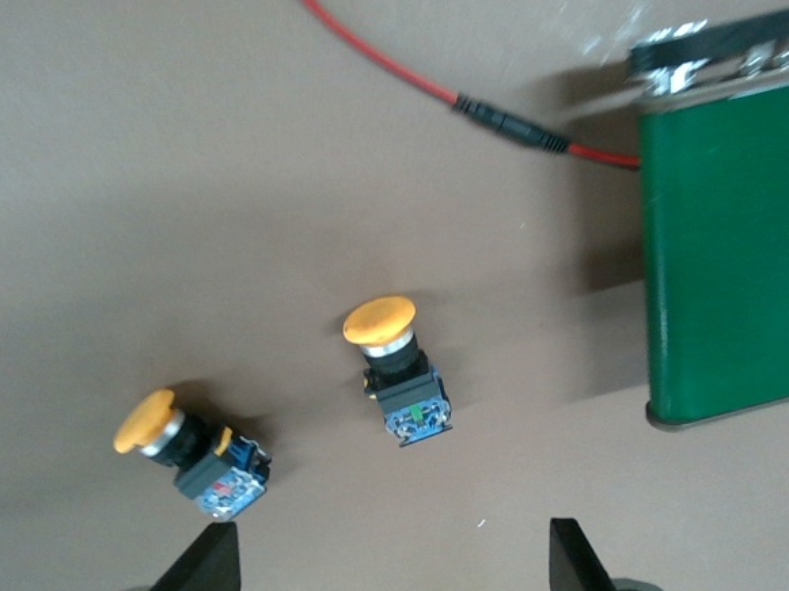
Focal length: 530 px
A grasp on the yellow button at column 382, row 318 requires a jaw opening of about 4 centimetres.
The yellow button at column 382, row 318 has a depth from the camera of 27 centimetres.
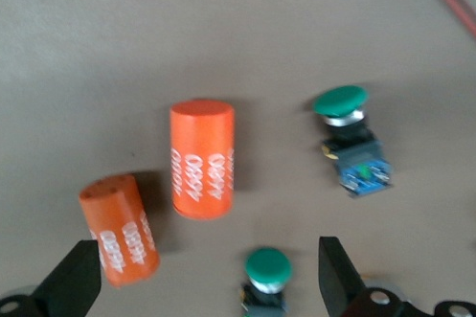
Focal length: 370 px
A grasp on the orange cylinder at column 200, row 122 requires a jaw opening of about 5 centimetres.
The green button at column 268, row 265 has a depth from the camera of 31 centimetres.
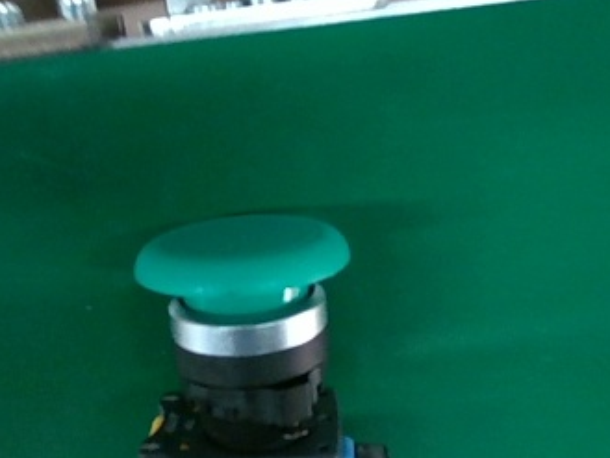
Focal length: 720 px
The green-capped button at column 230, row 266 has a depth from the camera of 13 centimetres.
